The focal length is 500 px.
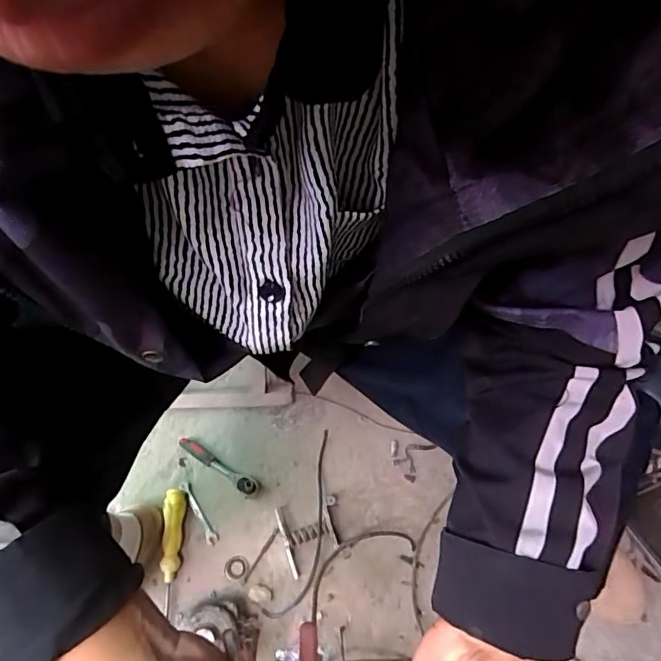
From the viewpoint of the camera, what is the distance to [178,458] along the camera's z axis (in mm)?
791

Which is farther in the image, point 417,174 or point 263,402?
point 263,402

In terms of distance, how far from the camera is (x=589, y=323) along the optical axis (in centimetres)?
28.3

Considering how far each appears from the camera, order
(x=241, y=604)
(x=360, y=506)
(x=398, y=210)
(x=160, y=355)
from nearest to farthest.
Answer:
(x=398, y=210) → (x=160, y=355) → (x=241, y=604) → (x=360, y=506)

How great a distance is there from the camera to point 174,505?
0.735 metres

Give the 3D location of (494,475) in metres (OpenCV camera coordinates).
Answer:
(0.098, 0.087, 0.297)

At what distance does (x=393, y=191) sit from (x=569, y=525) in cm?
20.5

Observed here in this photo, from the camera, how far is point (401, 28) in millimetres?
170

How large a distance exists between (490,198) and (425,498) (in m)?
0.660

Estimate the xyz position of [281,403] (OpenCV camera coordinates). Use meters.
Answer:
(-0.081, 0.120, 0.823)

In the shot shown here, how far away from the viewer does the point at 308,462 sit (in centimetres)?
78.8

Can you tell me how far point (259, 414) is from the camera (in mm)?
825

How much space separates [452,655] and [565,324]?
0.195 m

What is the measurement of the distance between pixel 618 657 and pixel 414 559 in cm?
29.0

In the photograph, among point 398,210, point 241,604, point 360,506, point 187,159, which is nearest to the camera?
point 187,159

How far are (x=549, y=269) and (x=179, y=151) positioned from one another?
7.75 inches

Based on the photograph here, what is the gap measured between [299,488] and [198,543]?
164mm

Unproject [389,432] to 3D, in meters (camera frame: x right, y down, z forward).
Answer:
(0.096, 0.165, 0.809)

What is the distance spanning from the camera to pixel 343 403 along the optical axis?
0.832 m

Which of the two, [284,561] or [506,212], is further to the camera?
[284,561]

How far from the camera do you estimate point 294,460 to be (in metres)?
0.792

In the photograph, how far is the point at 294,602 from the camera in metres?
0.692

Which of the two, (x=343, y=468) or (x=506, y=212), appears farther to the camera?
(x=343, y=468)
